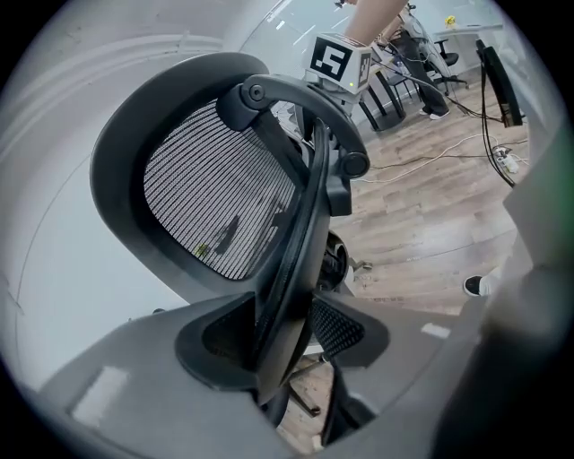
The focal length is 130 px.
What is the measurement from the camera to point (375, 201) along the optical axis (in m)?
1.111

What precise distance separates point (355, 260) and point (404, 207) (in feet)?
1.872

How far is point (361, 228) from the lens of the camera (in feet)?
3.672

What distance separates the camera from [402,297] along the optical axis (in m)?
0.602

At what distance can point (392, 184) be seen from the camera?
3.321 ft

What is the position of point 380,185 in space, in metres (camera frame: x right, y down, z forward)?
(0.923, -0.406, 1.126)

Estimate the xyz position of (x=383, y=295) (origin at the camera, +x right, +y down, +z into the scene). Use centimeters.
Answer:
(63.4, 44.6, 71.0)

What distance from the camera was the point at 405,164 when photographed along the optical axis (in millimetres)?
944

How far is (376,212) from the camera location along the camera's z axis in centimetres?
105.6

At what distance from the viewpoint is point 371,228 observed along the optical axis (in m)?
1.031

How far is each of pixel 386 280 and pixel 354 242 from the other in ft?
1.421

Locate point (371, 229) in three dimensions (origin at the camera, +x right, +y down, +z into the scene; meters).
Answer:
(0.722, 0.026, 1.022)

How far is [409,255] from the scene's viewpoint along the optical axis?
2.208 feet

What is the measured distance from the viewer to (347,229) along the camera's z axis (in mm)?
1256
